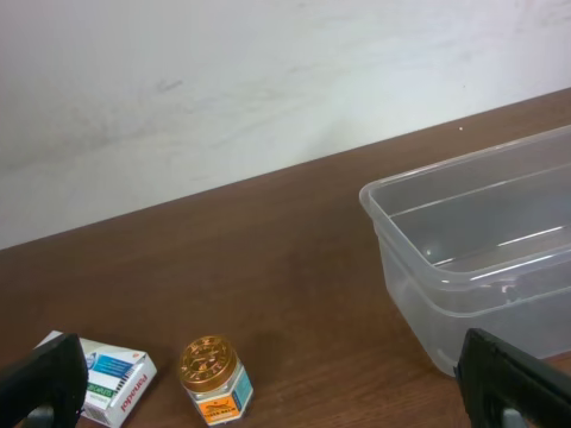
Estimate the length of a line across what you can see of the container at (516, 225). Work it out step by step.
Physical size ≈ 15.9 cm
Edges: (505, 144), (563, 351)
Apparent size = sqrt((563 - 505)^2 + (351 - 144)^2) = 215 px
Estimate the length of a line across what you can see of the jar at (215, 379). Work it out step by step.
Physical size ≈ 3.8 cm
Edges: (190, 394), (241, 365)
Apparent size = sqrt((241 - 190)^2 + (394 - 365)^2) = 59 px
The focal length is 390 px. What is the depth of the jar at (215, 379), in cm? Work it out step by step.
Depth = focal length * physical size / apparent size = 390 * 3.8 / 59 = 25.1 cm
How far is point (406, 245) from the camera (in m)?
0.241
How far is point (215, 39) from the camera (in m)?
0.534
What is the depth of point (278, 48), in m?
0.553
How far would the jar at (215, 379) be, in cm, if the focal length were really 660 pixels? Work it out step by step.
Depth = focal length * physical size / apparent size = 660 * 3.8 / 59 = 42.5 cm
